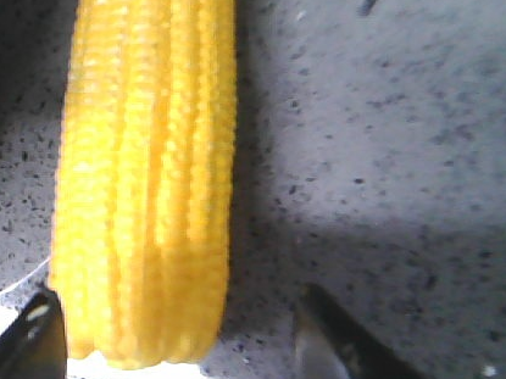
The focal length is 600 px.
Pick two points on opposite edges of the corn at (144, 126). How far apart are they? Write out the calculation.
Physical size ≈ 4.5 cm
Edge pixels: (63, 123), (232, 131)
Size in pixels = √((232 - 63)² + (131 - 123)²) = 169 px
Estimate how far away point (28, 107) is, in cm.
20.2
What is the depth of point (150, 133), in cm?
14.7
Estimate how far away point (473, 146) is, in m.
0.173
